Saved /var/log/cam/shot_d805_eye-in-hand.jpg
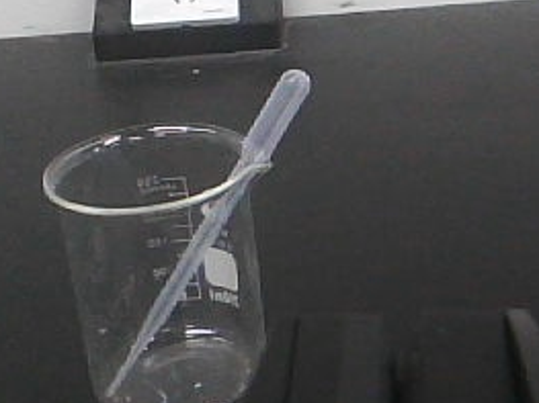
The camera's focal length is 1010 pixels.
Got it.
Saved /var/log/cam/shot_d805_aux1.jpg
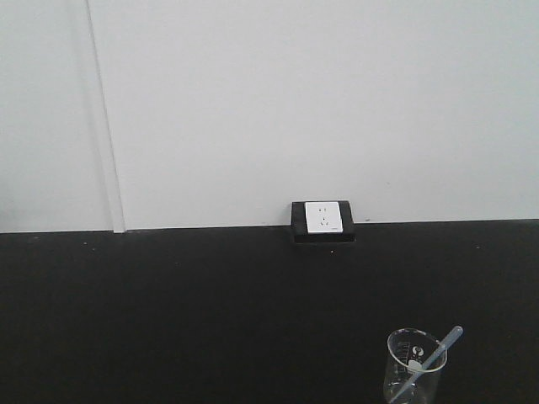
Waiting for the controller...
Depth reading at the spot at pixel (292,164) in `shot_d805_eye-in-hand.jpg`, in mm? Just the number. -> 604
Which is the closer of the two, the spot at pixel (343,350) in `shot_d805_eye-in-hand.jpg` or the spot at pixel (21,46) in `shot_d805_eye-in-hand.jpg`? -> spot at pixel (343,350) in `shot_d805_eye-in-hand.jpg`
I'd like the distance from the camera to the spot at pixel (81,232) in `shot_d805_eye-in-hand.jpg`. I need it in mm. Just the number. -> 357
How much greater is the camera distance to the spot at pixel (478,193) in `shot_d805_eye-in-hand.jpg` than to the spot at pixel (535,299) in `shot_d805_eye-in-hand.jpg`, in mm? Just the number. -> 99
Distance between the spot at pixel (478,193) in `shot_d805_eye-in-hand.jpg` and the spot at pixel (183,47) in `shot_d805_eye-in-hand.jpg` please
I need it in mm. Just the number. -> 351
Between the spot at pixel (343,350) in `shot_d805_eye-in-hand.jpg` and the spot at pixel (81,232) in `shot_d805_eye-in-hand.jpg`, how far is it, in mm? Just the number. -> 261
